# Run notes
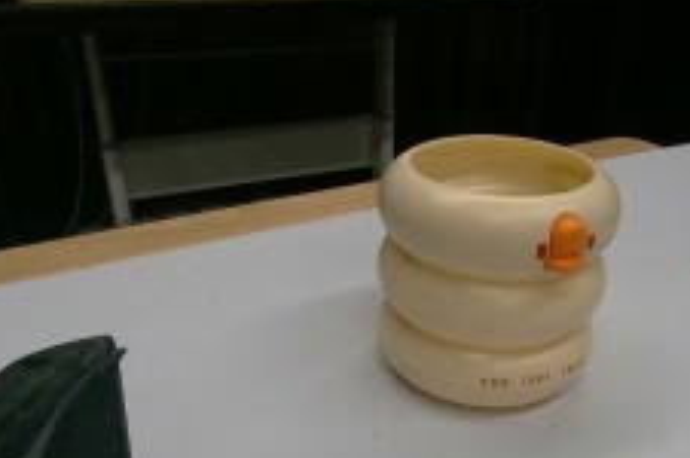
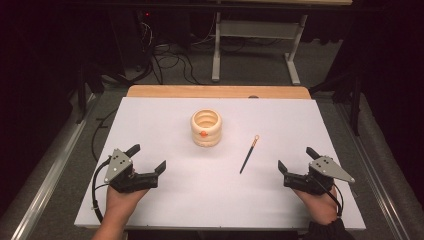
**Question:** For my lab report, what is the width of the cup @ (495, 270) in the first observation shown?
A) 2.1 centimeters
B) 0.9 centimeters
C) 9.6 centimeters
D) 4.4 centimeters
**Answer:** C

